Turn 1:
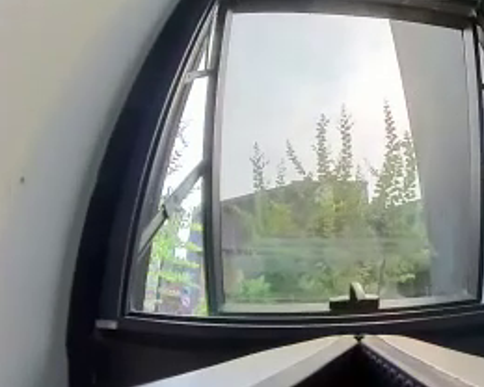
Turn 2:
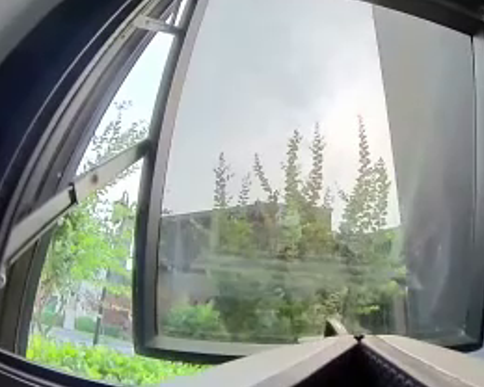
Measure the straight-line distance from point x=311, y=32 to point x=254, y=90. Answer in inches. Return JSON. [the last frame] {"result_in": 7.0}
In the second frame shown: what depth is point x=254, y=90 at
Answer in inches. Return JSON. {"result_in": 21.1}
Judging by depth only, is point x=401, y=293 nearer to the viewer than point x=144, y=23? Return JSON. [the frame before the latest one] {"result": false}
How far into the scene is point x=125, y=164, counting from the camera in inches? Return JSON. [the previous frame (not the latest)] {"result_in": 16.1}
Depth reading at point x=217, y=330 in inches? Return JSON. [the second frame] {"result_in": 20.1}
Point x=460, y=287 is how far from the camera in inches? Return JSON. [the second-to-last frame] {"result_in": 21.6}
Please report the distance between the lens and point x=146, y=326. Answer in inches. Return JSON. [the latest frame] {"result_in": 20.0}
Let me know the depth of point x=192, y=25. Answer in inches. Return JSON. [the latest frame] {"result_in": 21.2}
